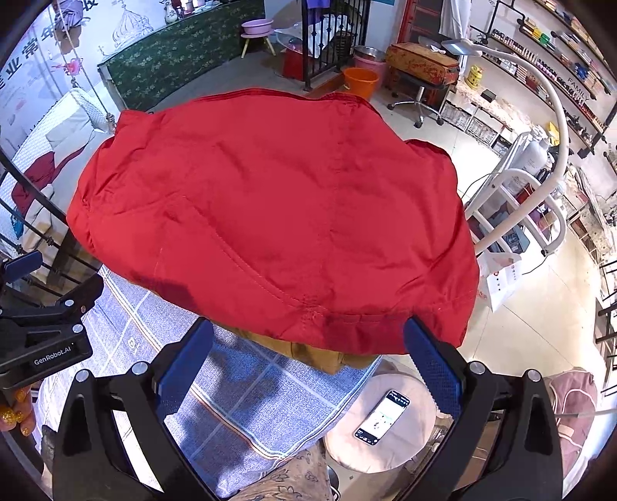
measured depth of the brown garment at pixel (316, 355) (meters)	0.244
the orange bucket at pixel (361, 82) z distance from camera (meters)	1.608
the round pink stool at pixel (408, 431) observed depth (meters)	0.484
the jacket at pixel (278, 208) depth from viewpoint (meters)	0.191
the round pink stool at pixel (408, 431)–the brown garment at pixel (316, 355) distance (meters)	0.547
est. distance the orange bucket at pixel (361, 82) to point (297, 161) (meters)	2.036
more distant of point (351, 445) / point (407, 200)	point (351, 445)
